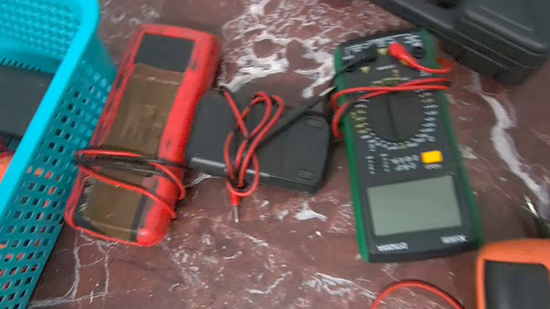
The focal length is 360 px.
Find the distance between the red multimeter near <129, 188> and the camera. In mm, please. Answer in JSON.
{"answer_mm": 293}
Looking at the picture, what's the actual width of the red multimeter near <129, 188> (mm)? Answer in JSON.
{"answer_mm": 81}
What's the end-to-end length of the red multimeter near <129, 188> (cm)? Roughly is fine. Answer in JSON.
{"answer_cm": 19}
